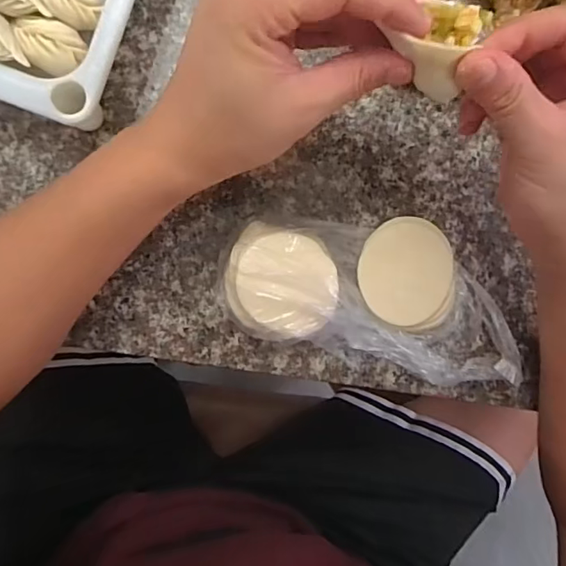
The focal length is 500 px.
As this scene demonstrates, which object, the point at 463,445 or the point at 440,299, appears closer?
the point at 440,299

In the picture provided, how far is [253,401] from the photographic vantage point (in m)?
0.68

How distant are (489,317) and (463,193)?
3.56 inches

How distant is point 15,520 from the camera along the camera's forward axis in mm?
560

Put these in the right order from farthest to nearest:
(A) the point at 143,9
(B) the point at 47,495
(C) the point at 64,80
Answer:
(B) the point at 47,495, (A) the point at 143,9, (C) the point at 64,80

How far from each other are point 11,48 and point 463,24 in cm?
23.8

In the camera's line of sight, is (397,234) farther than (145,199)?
Yes

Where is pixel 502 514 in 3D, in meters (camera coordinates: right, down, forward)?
(0.264, 0.279, 0.601)

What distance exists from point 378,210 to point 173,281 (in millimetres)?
151

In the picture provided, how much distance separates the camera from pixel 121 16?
288mm

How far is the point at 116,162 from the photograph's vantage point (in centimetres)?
25.3

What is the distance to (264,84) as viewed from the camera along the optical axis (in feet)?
0.75

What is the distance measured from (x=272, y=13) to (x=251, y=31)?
0.01m

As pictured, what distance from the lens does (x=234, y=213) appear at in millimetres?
342

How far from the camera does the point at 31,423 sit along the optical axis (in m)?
0.58

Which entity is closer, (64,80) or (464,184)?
(64,80)

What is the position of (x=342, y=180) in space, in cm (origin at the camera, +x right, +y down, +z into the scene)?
(4.1, -7.2, 34.9)

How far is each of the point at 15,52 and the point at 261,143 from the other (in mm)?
154

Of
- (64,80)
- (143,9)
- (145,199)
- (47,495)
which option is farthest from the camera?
(47,495)

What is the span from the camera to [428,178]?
1.166 ft

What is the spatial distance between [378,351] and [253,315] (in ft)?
0.31

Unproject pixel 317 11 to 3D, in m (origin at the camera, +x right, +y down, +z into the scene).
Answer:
(0.015, -0.115, 0.211)

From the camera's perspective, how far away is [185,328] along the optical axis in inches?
13.50
